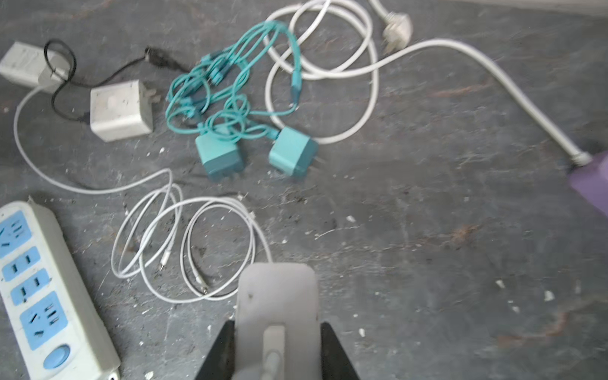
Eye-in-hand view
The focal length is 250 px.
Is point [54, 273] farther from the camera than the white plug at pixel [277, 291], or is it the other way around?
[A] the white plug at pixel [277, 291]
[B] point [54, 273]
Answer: [B] point [54, 273]
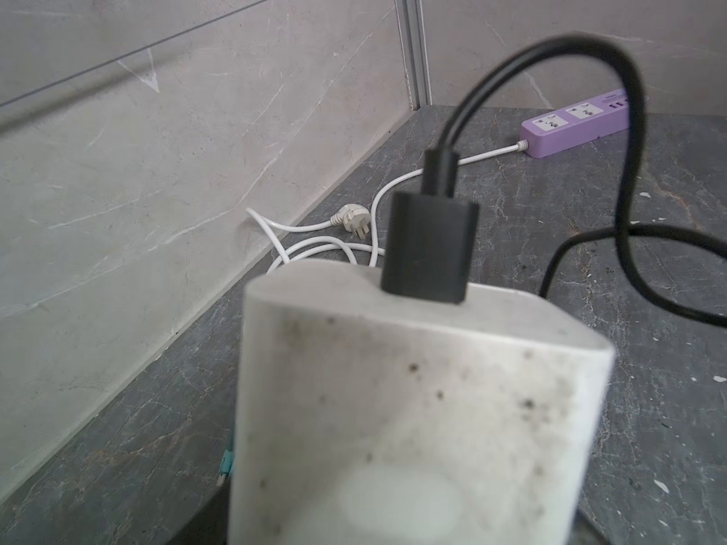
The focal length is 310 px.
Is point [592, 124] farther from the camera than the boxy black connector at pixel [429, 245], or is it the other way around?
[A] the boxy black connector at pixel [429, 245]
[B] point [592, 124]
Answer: [B] point [592, 124]
